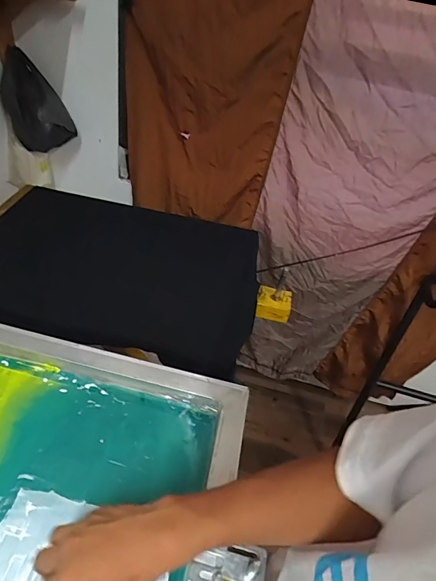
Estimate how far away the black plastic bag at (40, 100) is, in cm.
103.5
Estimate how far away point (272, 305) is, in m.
0.784
